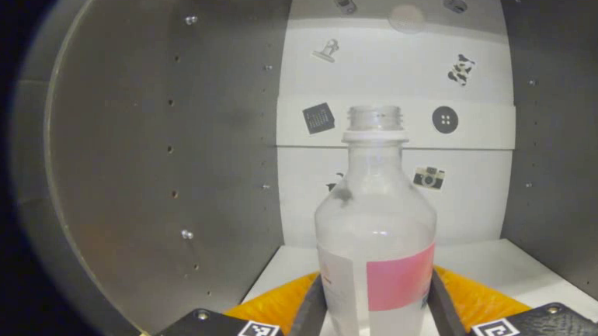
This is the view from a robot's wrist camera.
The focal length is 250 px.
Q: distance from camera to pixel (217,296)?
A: 7.2 inches
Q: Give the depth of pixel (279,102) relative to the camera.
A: 13.1 inches
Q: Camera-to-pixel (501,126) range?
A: 10.0 inches
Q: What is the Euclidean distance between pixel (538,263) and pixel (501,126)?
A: 9.0 inches
